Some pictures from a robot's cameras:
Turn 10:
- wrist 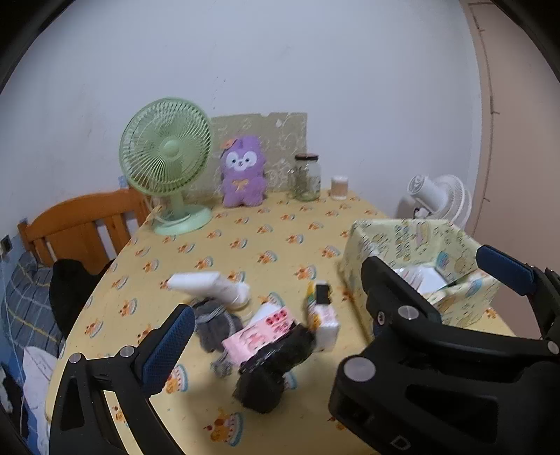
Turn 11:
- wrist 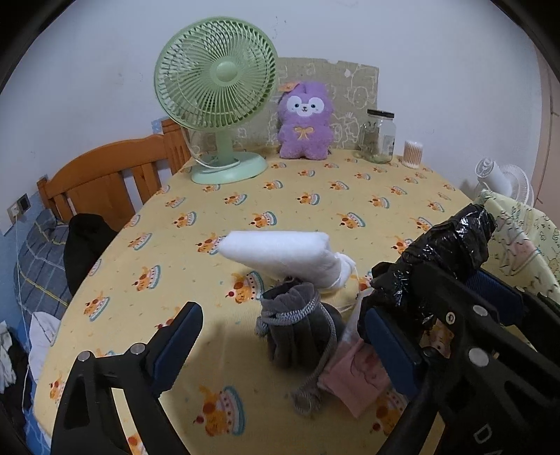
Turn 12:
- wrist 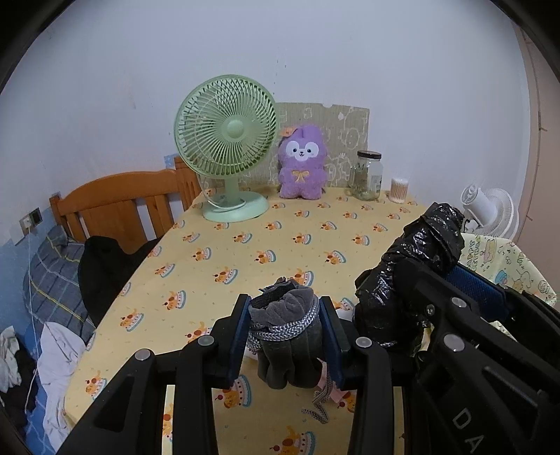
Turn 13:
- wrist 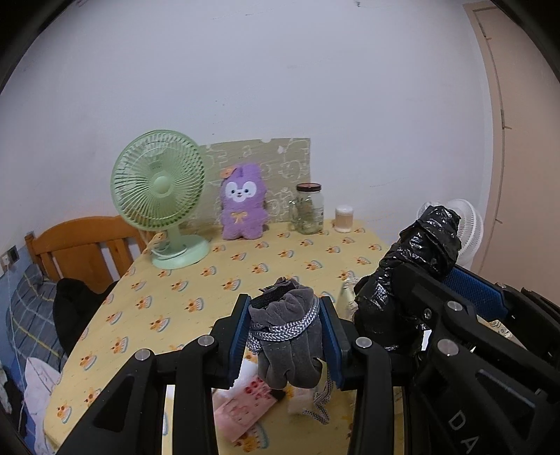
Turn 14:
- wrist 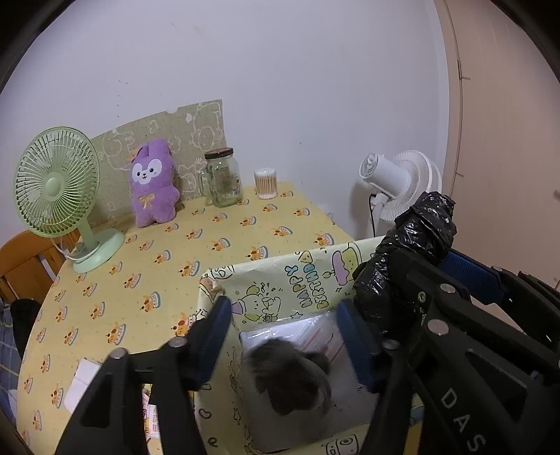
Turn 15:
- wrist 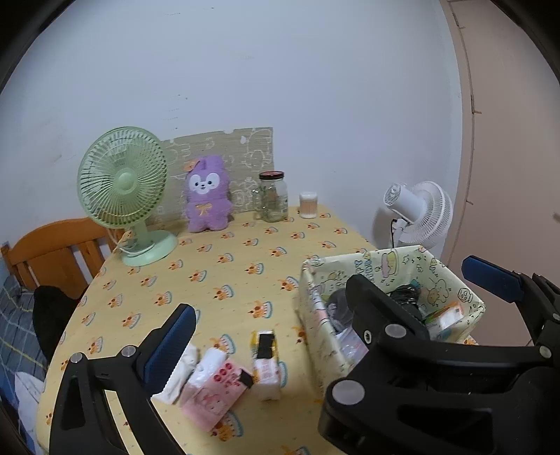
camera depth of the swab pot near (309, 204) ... 64 cm
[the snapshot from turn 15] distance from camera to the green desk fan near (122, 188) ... 33 cm
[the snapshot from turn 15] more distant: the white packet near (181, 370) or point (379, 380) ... The white packet near (181, 370)
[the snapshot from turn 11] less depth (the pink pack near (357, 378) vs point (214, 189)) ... The pink pack near (357, 378)
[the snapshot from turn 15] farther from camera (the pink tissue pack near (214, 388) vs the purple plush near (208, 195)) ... The purple plush
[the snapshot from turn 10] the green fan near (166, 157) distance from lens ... 37 cm
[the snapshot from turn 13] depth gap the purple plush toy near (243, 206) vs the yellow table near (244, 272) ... 13 cm
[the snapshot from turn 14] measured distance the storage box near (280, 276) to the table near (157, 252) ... 32 cm
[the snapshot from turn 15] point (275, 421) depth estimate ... 17 cm
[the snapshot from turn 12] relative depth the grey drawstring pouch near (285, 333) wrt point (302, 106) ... -47 cm
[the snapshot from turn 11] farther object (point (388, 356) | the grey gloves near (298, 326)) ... The grey gloves near (298, 326)
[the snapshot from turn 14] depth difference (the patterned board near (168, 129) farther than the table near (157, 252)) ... 9 cm
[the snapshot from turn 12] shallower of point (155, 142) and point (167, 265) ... Point (167, 265)
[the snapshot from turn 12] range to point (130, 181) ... 63 cm
